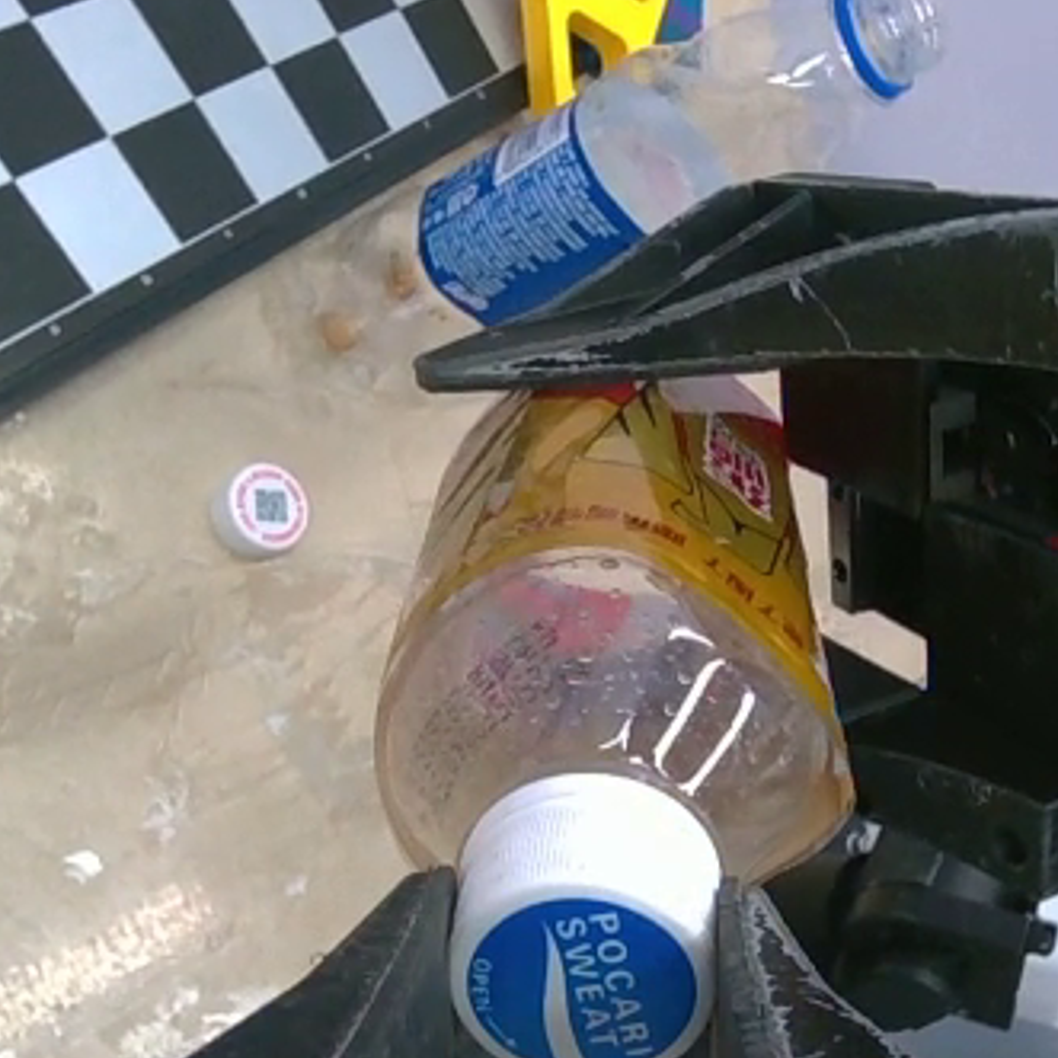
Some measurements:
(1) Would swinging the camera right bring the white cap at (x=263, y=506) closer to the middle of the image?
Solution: no
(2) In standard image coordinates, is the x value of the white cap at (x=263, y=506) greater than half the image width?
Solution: no
